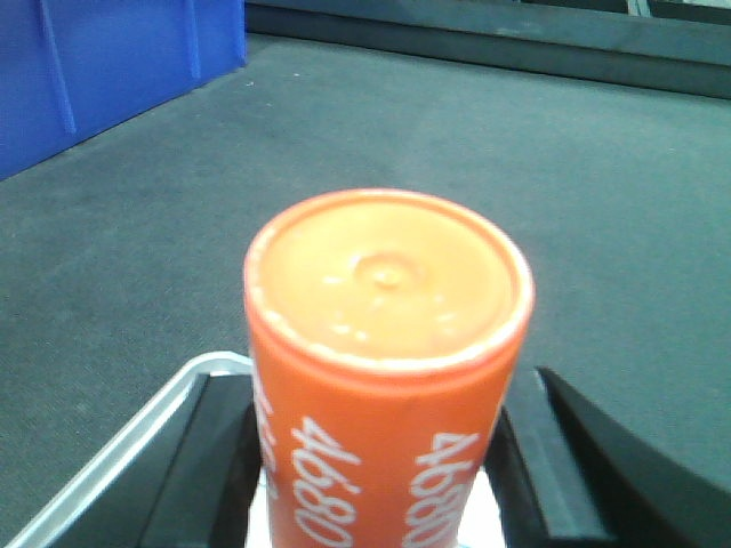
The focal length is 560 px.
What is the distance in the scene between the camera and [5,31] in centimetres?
40.4

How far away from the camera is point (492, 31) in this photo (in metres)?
0.748

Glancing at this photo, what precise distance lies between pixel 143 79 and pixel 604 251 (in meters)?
0.450

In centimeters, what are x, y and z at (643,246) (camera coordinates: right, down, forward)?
(20.1, -0.6, 41.3)

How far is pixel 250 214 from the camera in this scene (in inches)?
16.57

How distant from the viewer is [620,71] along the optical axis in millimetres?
718

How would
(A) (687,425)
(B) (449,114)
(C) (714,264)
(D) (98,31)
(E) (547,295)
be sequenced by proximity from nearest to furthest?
(A) (687,425) < (E) (547,295) < (C) (714,264) < (D) (98,31) < (B) (449,114)

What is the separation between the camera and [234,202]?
432 millimetres

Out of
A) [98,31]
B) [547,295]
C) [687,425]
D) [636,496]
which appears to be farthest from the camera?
[98,31]

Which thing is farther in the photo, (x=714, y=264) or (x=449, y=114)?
(x=449, y=114)

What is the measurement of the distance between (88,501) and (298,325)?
18.3 centimetres

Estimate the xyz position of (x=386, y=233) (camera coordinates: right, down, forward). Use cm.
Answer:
(0.3, -0.3, 9.3)

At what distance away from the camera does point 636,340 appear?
1.071ft

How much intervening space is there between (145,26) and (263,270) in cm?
54.1

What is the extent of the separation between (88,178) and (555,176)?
15.40 inches

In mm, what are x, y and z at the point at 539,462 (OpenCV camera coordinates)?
(26, 31, 85)

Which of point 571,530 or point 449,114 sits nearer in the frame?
point 571,530

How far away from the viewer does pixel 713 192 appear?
1.602 feet

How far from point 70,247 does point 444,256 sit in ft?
1.143

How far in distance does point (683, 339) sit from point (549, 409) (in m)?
0.279

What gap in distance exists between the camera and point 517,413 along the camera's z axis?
0.311 feet

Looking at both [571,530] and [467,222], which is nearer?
[571,530]

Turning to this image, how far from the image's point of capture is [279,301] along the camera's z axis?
0.080 meters
